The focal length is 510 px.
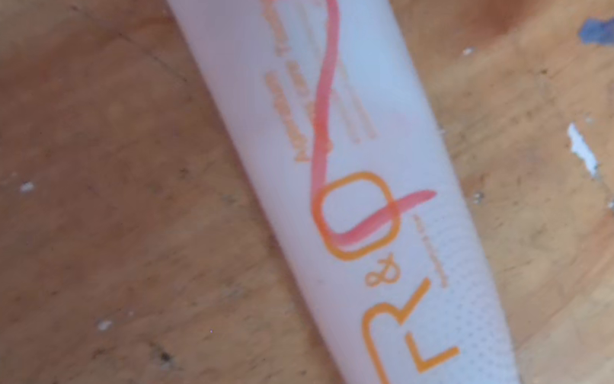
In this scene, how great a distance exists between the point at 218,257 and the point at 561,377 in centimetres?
8.0

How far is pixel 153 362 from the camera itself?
0.116 metres

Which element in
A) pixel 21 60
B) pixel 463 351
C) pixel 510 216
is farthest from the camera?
pixel 21 60

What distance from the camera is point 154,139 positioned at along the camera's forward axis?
12.5 cm

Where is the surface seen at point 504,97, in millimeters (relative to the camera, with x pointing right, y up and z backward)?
(46, 21, -117)

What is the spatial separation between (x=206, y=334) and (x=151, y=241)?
0.021 m

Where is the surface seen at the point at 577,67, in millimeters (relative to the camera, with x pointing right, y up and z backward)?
(65, 29, -115)

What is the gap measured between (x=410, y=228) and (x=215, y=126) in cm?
5.1

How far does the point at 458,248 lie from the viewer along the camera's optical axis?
0.310ft

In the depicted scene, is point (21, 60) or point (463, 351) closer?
point (463, 351)

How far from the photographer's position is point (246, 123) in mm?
108

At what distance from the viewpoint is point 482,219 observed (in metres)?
0.112

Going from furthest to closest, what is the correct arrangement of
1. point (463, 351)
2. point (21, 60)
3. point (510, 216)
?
point (21, 60), point (510, 216), point (463, 351)

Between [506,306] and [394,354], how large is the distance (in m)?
0.033

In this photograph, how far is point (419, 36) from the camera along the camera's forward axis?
12.2 cm

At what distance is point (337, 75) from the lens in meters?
0.101

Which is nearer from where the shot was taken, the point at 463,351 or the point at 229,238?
the point at 463,351

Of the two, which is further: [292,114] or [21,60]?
[21,60]

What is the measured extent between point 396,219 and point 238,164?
4.2 centimetres

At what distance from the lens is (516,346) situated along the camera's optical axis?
10.5cm

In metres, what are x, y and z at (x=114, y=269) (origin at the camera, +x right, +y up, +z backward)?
(-0.038, -0.016, -0.121)

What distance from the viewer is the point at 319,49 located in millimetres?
103
